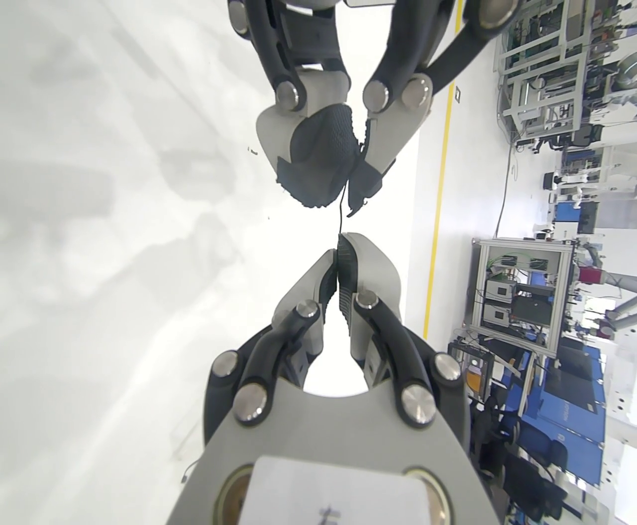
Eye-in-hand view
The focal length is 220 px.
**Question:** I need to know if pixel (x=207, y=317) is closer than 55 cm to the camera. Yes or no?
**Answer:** yes

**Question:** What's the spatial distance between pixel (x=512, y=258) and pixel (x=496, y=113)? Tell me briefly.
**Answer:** 198 cm or so.

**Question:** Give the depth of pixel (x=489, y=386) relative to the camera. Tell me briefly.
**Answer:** 259 cm.

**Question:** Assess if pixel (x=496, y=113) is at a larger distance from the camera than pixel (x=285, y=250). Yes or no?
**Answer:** yes

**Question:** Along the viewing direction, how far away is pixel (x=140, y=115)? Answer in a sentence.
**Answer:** It's about 19 cm away.

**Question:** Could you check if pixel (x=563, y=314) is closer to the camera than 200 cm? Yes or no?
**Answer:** no

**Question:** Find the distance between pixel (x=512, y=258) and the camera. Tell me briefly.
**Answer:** Maybe 274 cm.

